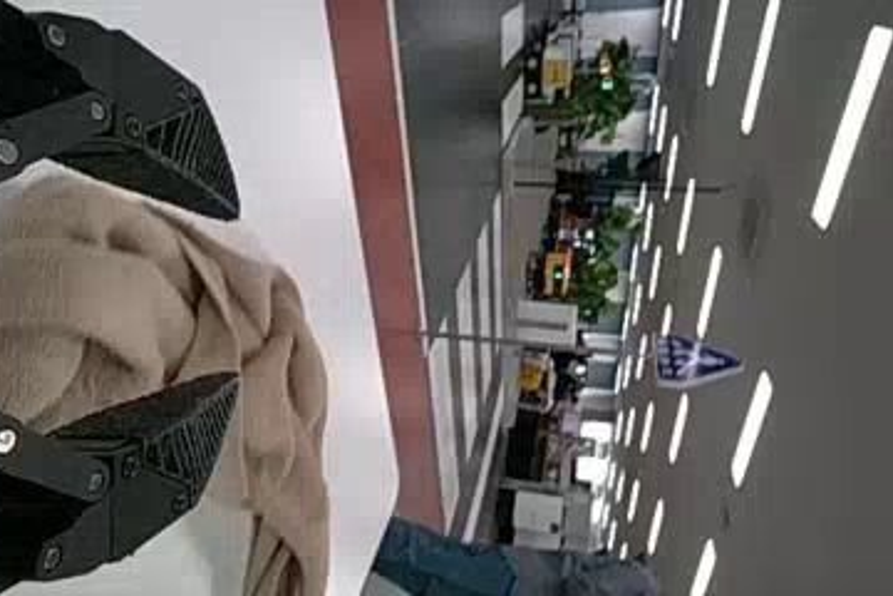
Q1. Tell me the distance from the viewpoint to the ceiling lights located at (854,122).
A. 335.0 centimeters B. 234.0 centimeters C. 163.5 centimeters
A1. A. 335.0 centimeters

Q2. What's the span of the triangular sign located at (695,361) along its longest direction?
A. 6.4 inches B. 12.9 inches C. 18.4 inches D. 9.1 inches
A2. C. 18.4 inches

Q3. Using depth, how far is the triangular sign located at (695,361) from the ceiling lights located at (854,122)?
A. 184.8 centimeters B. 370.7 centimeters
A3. A. 184.8 centimeters

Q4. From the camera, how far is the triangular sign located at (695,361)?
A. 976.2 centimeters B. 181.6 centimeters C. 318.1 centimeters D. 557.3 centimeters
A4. C. 318.1 centimeters

